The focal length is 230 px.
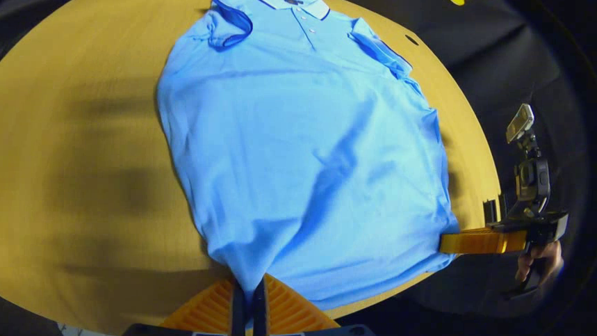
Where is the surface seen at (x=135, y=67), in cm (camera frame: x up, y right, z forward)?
(11.2, -14.5, 14.8)

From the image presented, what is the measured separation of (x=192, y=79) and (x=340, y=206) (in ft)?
0.542

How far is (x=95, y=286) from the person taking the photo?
0.260ft

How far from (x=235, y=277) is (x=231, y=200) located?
0.056 metres

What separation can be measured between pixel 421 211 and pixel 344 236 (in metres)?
0.114

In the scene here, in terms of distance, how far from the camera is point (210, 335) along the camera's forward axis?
0.053 m

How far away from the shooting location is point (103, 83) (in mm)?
130

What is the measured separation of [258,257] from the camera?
125 millimetres

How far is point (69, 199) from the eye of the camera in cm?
9.0

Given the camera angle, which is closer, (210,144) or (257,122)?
(210,144)

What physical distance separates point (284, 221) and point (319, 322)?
0.263ft

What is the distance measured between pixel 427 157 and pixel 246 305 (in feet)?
0.862

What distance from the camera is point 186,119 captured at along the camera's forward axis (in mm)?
140

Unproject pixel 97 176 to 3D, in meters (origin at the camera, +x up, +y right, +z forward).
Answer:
(-0.005, -0.137, 0.107)

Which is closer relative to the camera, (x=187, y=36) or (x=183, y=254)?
(x=183, y=254)

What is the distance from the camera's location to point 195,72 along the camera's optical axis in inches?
6.34

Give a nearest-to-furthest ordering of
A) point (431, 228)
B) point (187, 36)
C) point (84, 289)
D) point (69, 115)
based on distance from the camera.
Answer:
point (84, 289) < point (69, 115) < point (187, 36) < point (431, 228)

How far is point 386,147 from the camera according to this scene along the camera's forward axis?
217 mm

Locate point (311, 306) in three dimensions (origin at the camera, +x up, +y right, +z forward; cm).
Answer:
(-7.8, 1.0, 9.2)

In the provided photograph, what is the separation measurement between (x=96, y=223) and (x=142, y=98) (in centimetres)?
11.8

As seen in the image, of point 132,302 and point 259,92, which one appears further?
point 259,92

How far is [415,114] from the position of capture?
272mm

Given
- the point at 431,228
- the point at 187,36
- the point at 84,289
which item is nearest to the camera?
the point at 84,289
